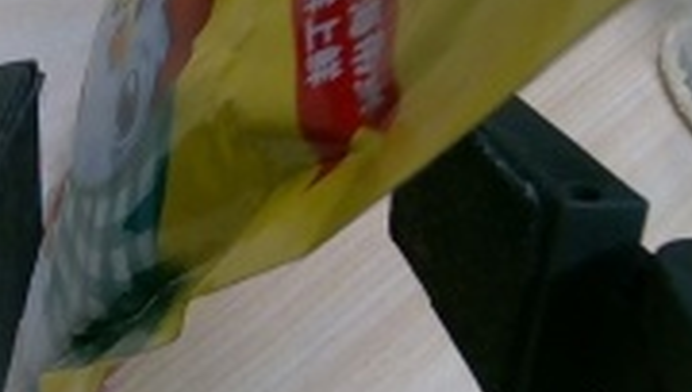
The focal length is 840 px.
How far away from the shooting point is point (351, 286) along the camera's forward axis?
0.207 m

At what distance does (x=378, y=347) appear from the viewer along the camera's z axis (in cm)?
20.3

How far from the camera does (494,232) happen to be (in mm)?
90

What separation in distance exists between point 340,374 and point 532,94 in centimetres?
12.0

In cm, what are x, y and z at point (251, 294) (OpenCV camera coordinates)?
(-2.2, 2.2, 19.3)

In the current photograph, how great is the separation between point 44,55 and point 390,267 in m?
0.100

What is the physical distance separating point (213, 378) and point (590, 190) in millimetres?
114

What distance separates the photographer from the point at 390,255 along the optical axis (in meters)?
0.217

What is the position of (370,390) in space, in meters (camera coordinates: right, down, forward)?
(0.004, 0.043, 0.197)

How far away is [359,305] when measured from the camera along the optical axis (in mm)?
206

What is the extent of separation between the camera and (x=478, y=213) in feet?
0.305

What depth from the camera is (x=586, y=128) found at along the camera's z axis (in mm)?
276

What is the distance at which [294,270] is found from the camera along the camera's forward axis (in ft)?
0.661

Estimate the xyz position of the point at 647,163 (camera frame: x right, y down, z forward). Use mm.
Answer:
(90, -11, 282)

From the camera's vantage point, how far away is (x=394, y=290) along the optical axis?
21.3 cm
